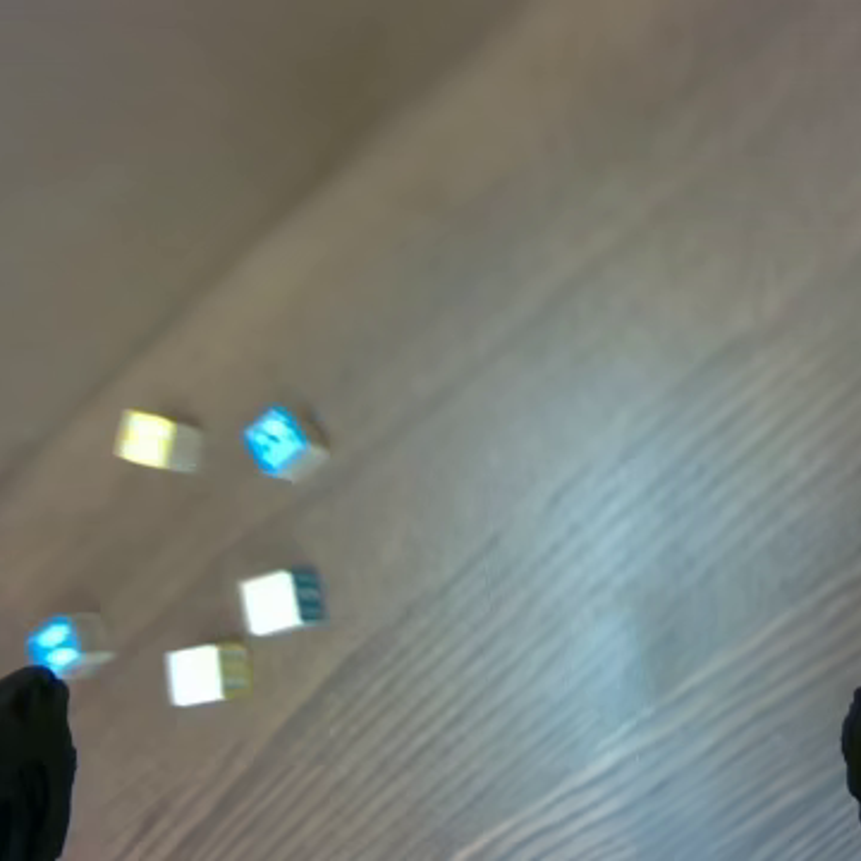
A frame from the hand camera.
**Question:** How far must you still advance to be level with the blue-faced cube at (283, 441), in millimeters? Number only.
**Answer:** 338

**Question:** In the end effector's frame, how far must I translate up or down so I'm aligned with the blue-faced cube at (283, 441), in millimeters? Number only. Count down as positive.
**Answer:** 125

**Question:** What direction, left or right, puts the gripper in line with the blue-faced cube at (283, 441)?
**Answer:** left

